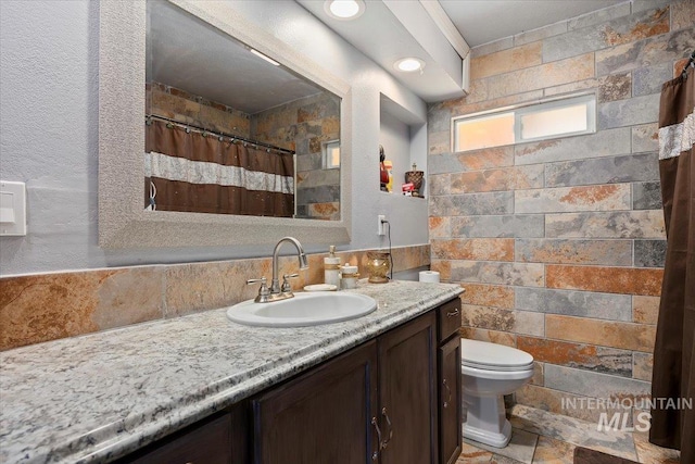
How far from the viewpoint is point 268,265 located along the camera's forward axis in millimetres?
1421

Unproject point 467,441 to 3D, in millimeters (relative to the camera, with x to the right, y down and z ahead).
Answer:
(689, 1204, 1982)

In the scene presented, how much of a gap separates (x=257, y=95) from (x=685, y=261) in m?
2.13

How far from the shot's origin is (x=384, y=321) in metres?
1.09

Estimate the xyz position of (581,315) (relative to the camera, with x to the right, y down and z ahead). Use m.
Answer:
(1.45, 0.52, 2.14)

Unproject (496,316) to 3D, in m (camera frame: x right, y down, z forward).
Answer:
(1.04, 0.59, 2.41)

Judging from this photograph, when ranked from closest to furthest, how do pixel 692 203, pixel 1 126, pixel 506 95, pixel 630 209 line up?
pixel 1 126
pixel 692 203
pixel 630 209
pixel 506 95

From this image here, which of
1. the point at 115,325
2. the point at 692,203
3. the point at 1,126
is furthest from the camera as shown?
the point at 692,203

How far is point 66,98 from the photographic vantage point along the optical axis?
88 cm

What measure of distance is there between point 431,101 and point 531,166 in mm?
913

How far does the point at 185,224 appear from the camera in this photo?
1.14 metres

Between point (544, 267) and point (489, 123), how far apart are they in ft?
3.63

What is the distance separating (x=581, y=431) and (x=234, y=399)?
2273 mm

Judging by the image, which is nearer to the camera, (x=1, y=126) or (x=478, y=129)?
(x=1, y=126)

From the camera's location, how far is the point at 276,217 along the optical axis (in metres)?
1.49

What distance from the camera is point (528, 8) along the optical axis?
82.4 inches

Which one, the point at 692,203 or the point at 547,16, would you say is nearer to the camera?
the point at 692,203

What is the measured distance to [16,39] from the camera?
0.81 metres

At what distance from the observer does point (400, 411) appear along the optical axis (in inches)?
47.0

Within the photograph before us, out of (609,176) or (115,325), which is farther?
(609,176)

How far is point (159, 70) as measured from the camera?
109 centimetres

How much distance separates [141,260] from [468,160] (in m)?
2.20

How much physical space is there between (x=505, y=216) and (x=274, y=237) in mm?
1682
